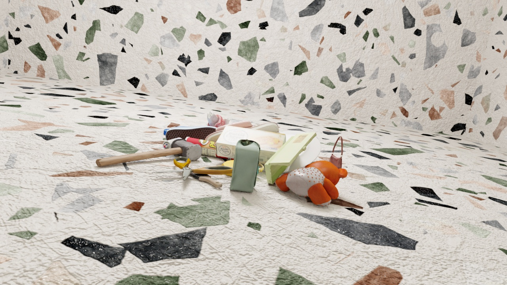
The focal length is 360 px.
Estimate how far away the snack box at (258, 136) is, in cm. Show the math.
Opposite edges: (217, 139), (279, 148)
Physical size across the line of sight ≈ 20.2 cm
Size in the image = √((279 − 217)² + (148 − 139)²) = 63 px
Depth = focal length × physical size / size in the image = 360 × 20.2 / 63 = 115.4 cm
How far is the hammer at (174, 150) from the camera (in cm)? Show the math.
Opposite edges: (97, 159), (201, 152)
Physical size across the line of sight ≈ 31.0 cm
Size in the image = √((201 − 97)² + (159 − 152)²) = 104 px
Depth = focal length × physical size / size in the image = 360 × 31.0 / 104 = 107.3 cm
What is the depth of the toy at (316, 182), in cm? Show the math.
Opposite edges: (282, 174), (338, 196)
Physical size across the line of sight ≈ 16.1 cm
Size in the image = √((338 − 282)² + (196 − 174)²) = 60 px
Depth = focal length × physical size / size in the image = 360 × 16.1 / 60 = 96.6 cm
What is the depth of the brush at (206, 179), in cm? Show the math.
Opposite edges: (191, 172), (222, 185)
Physical size across the line of sight ≈ 9.1 cm
Size in the image = √((222 − 191)² + (185 − 172)²) = 34 px
Depth = focal length × physical size / size in the image = 360 × 9.1 / 34 = 96.4 cm
